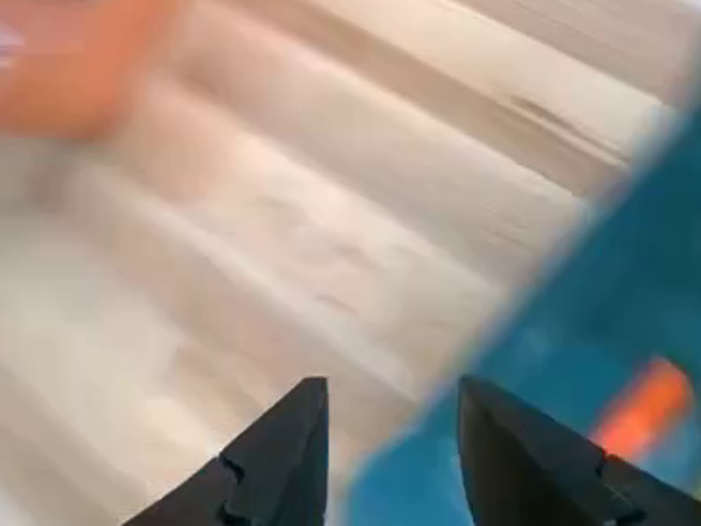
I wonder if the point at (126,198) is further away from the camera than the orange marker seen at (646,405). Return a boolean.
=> true
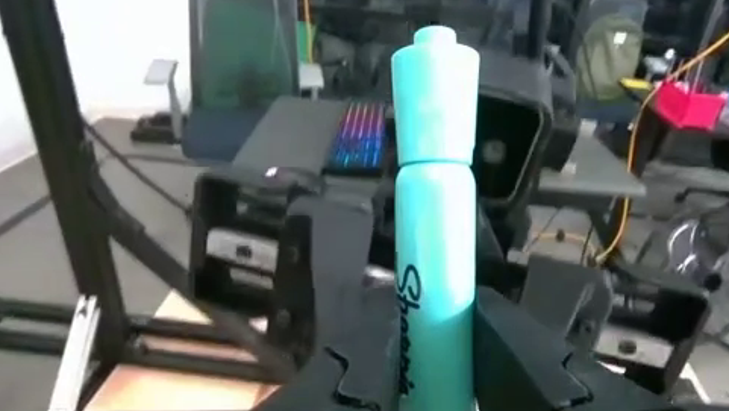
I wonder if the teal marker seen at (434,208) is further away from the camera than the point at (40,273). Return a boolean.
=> false
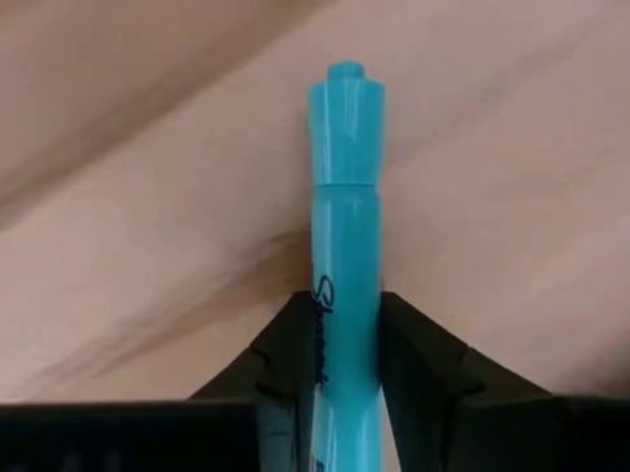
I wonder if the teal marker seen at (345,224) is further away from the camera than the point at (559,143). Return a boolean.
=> false
